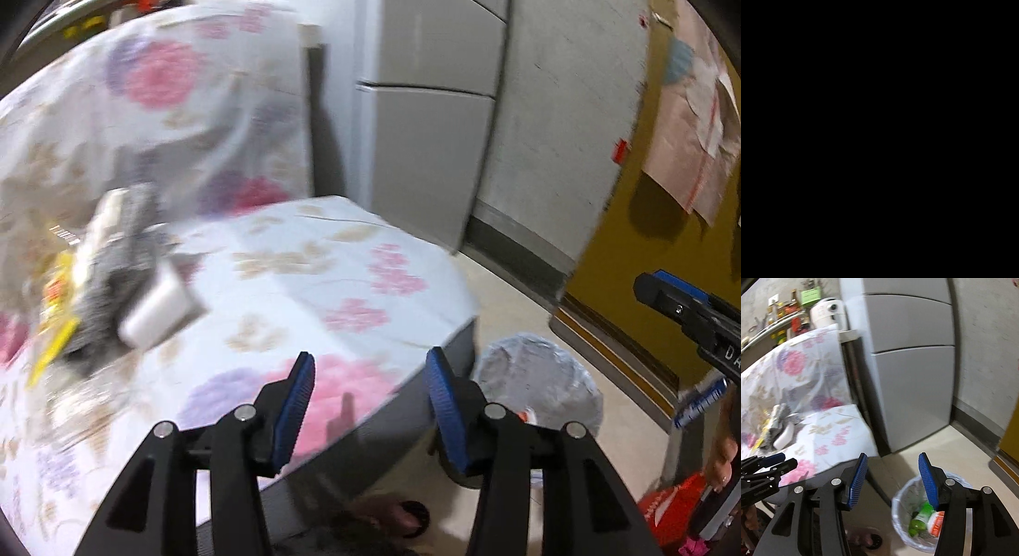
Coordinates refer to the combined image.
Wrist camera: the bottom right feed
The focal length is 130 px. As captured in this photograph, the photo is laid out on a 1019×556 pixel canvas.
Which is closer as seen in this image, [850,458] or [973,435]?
[850,458]

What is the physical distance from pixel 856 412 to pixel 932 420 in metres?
0.577

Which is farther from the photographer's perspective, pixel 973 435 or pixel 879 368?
pixel 973 435

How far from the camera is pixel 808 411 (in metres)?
0.525

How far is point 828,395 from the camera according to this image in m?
0.521

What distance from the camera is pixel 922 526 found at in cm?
34.7

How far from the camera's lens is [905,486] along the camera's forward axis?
369 millimetres

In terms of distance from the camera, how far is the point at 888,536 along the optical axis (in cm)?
41.6

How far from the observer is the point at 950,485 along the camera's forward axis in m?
0.062

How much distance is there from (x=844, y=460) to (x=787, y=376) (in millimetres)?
444

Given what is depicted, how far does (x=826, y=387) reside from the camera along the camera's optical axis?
0.503 meters

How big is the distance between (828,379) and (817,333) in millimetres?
219

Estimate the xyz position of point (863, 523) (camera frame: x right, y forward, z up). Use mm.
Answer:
(-98, 491, -524)

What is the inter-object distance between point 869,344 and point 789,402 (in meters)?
0.419

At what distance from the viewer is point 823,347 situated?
440mm

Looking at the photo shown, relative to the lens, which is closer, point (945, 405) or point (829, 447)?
point (829, 447)

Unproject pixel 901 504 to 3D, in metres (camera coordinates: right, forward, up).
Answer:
(0.060, 0.331, -0.265)

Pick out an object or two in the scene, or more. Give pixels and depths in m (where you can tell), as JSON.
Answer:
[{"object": "green plastic bottle", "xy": [922, 515], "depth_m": 0.384}, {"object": "clear plastic bag", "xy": [901, 494]}, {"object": "orange-and-white cup", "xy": [937, 524], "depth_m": 0.324}]
